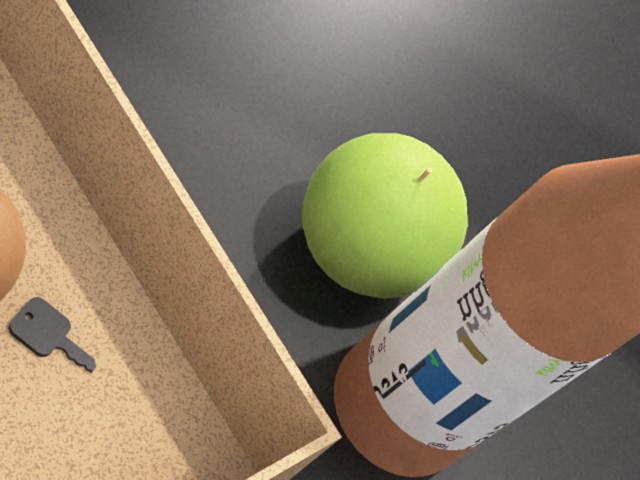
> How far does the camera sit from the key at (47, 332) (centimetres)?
Approximately 75.2 cm.
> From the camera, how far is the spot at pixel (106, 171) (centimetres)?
Roughly 77.4 cm from the viewpoint.
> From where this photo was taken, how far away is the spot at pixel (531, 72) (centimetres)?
About 96.8 cm from the camera.
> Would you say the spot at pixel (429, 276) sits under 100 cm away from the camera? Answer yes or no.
Yes
